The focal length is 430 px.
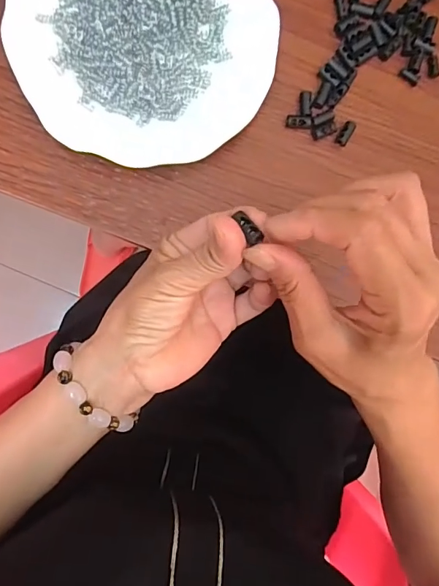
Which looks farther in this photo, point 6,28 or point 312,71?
point 312,71

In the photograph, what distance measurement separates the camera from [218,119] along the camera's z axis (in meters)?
0.323

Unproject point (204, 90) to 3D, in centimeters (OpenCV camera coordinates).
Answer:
(-1.1, -15.3, 33.2)

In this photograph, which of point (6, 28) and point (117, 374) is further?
point (6, 28)

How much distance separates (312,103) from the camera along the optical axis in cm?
34.4

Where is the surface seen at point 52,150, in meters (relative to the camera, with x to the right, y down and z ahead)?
(-0.125, -0.107, 0.327)

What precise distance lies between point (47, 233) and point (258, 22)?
0.657 metres

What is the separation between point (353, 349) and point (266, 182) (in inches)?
6.91

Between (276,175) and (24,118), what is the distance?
19.4 cm

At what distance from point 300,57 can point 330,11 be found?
0.043m

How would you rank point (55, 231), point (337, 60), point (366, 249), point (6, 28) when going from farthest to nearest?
point (55, 231) → point (337, 60) → point (6, 28) → point (366, 249)

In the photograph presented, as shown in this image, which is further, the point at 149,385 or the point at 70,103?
the point at 70,103

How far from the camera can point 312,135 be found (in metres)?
0.345

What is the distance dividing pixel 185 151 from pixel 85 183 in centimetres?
8.0

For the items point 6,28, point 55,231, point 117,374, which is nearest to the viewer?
point 117,374

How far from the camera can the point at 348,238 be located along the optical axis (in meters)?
0.186

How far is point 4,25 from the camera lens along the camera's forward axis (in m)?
0.296

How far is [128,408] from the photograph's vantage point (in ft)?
0.868

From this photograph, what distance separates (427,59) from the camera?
356 mm

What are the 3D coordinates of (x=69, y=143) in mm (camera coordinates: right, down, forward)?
(-103, -103, 300)

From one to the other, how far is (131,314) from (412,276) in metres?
0.140

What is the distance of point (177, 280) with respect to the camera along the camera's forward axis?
228mm

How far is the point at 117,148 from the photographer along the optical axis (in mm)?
312
